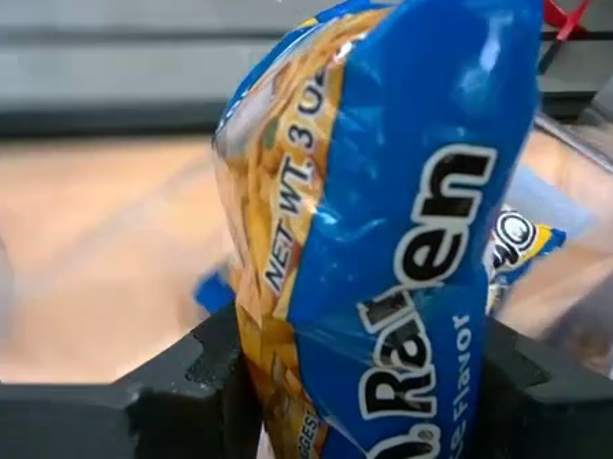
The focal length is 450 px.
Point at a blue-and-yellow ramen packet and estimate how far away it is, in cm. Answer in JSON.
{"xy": [381, 199], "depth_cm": 5.5}
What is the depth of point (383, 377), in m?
0.061
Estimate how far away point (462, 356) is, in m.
0.061
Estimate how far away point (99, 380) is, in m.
0.220
